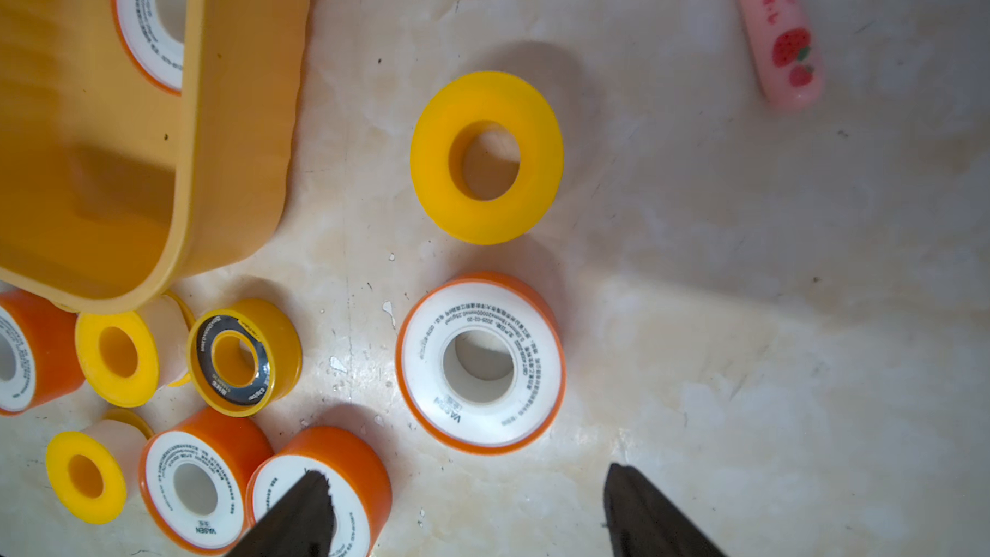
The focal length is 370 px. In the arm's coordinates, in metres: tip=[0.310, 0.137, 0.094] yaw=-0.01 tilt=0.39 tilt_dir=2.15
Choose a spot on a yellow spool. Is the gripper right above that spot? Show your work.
Yellow spool: at (483, 100)
Where the gripper would land: (505, 390)
Error right in the picture ≈ -0.009 m
Error up in the picture ≈ 0.106 m
Picture right, in the arm's axes = (cos(yaw), sin(yaw)) = (cos(-0.01), sin(-0.01)) = (1.000, -0.010)
Picture up, in the arm's axes = (-sin(yaw), cos(yaw)) = (0.010, 1.000)
Move = error right × picture right + error up × picture up = -0.009 × (1.000, -0.010) + 0.106 × (0.010, 1.000) = (-0.008, 0.106) m
Target = tip + move = (0.310, 0.137) + (-0.008, 0.106) = (0.302, 0.243) m
Distance to move = √((-0.008)² + 0.106²) = 0.106 m
Lined up (within 0.02 m)? 0.106 ≥ 0.02, so no
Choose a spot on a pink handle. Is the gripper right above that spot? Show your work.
Pink handle: at (789, 61)
Where the gripper would land: (505, 390)
Error right in the picture ≈ 0.093 m
Error up in the picture ≈ 0.116 m
Picture right, in the arm's axes = (cos(yaw), sin(yaw)) = (cos(-0.01), sin(-0.01)) = (1.000, -0.010)
Picture up, in the arm's axes = (-sin(yaw), cos(yaw)) = (0.010, 1.000)
Move = error right × picture right + error up × picture up = 0.093 × (1.000, -0.010) + 0.116 × (0.010, 1.000) = (0.094, 0.115) m
Target = tip + move = (0.310, 0.137) + (0.094, 0.115) = (0.404, 0.252) m
Distance to move = √(0.094² + 0.115²) = 0.149 m
Lined up (within 0.02 m)? 0.149 ≥ 0.02, so no
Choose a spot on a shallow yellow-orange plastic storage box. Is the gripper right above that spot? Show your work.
Shallow yellow-orange plastic storage box: at (124, 181)
Where the gripper would land: (505, 390)
Error right in the picture ≈ -0.221 m
Error up in the picture ≈ 0.086 m
Picture right, in the arm's axes = (cos(yaw), sin(yaw)) = (cos(-0.01), sin(-0.01)) = (1.000, -0.010)
Picture up, in the arm's axes = (-sin(yaw), cos(yaw)) = (0.010, 1.000)
Move = error right × picture right + error up × picture up = -0.221 × (1.000, -0.010) + 0.086 × (0.010, 1.000) = (-0.220, 0.088) m
Target = tip + move = (0.310, 0.137) + (-0.220, 0.088) = (0.090, 0.225) m
Distance to move = √((-0.220)² + 0.088²) = 0.237 m
Lined up (within 0.02 m)? 0.237 ≥ 0.02, so no
